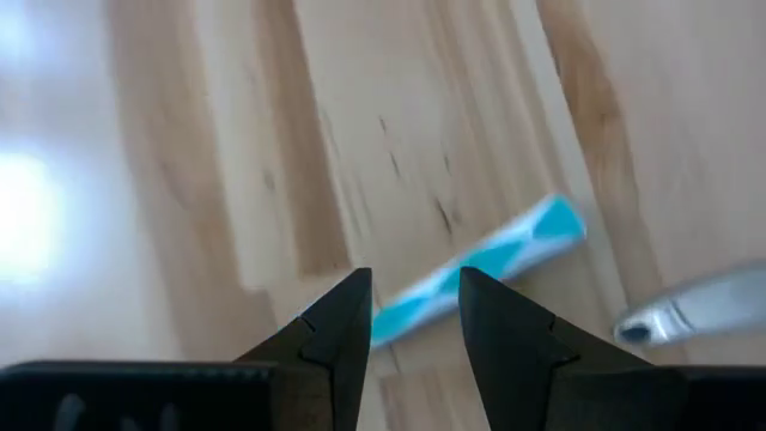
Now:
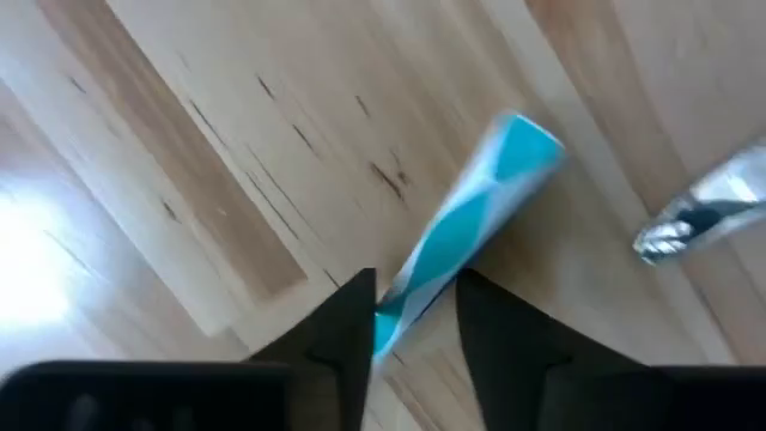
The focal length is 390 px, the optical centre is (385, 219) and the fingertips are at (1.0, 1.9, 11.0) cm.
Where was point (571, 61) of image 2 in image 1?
[596, 178]
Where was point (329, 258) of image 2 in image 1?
[376, 256]
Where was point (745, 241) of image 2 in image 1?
[693, 347]
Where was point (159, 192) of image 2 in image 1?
[269, 166]
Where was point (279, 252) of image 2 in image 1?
[338, 240]
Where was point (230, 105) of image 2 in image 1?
[352, 127]
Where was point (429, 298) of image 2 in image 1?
[437, 313]
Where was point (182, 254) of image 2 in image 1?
[260, 216]
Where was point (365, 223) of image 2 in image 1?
[415, 241]
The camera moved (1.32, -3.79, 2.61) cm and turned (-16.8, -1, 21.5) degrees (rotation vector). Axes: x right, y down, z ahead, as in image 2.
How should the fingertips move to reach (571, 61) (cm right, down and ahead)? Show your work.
In image 1: (596, 178)
Lens distortion: small
With the camera's turn undone = (596, 178) rotated by (16.8, 1, -21.5) degrees = (573, -32)
Parallax in y = -32 - 61 = -93 px
Pixels from centre = -32 - 219 = -251 px
Depth = (focal length * move down - pixels from centre * move ahead) / parallax = (390 * (-3.79) - (-251) * 2.61) / (-93) = (-1478.1 - (-655.11)) / (-93) = -822.99 / (-93) = 8.8 cm
Right of the camera = (x - centre x) * depth / focal length = (571 - 385) * 8.8 / 390 = 4.2 cm
Down from the camera = (y - centre y) * depth / focal length = (61 - 219) * 8.8 / 390 = -3.6 cm
From the fingertips = (right, down, depth) - fingertips = (4.2, -3.6, 8.8) - (1.0, 1.9, 11.0) = (3.2, -5.5, -2.2) cm
Between the fingers? no
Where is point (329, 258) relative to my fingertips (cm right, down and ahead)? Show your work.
In image 1: (376, 256)
Lens distortion: small
With the camera's turn undone = (376, 256) rotated by (16.8, 1, -21.5) degrees = (375, 143)
Parallax in y = 143 - 258 = -115 px
Pixels from centre = 143 - 219 = -76 px
Depth = (focal length * move down - pixels from centre * move ahead) / parallax = (390 * (-3.79) - (-76) * 2.61) / (-115) = (-1478.1 - (-198.36)) / (-115) = -1279.74 / (-115) = 11.1 cm
Right of the camera = (x - centre x) * depth / focal length = (329 - 385) * 11.1 / 390 = -1.6 cm
Down from the camera = (y - centre y) * depth / focal length = (258 - 219) * 11.1 / 390 = 1.1 cm
From the fingertips = (right, down, depth) - fingertips = (-1.6, 1.1, 11.1) - (1.0, 1.9, 11.0) = (-2.6, -0.8, 0.1) cm
Between the fingers? maybe
